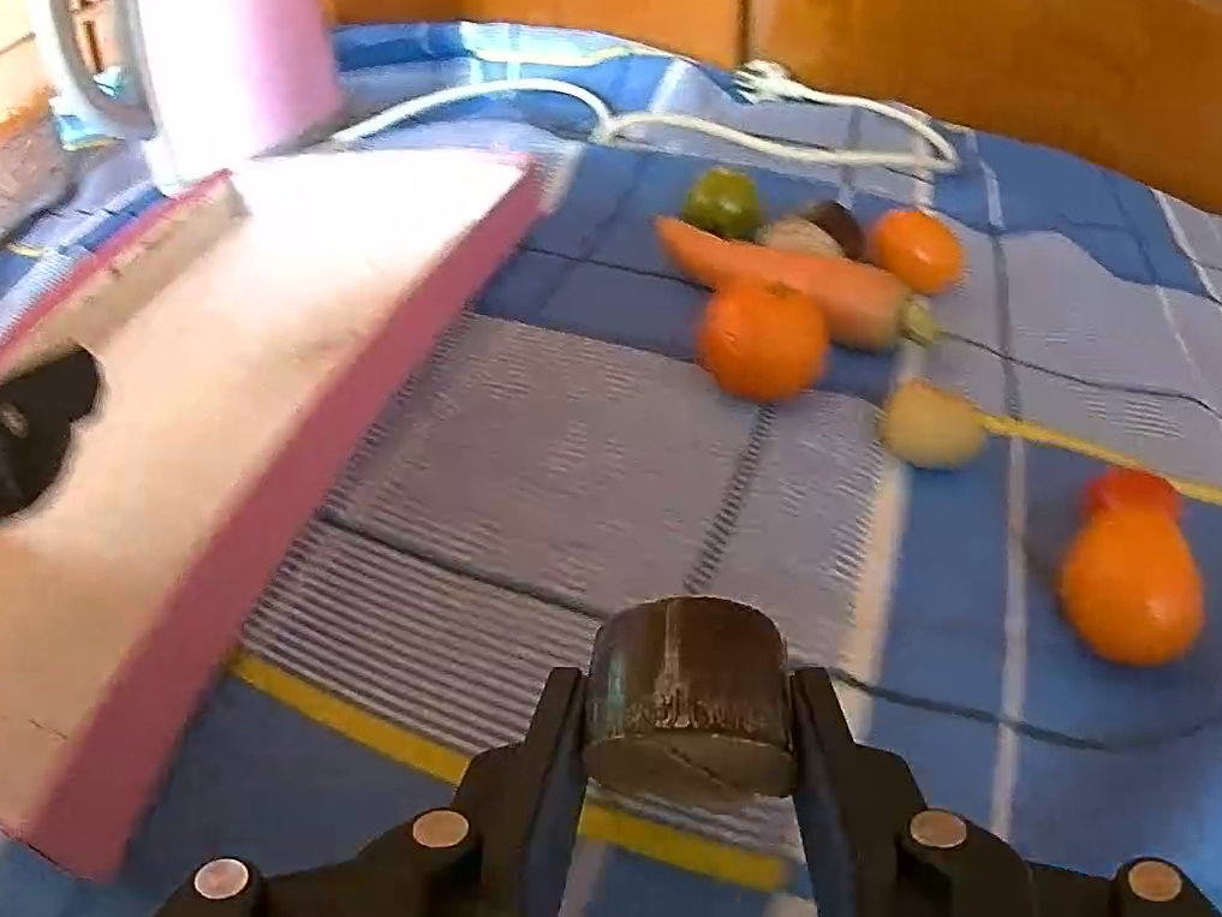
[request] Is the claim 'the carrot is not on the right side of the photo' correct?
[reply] No.
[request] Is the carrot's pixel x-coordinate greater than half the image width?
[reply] Yes.
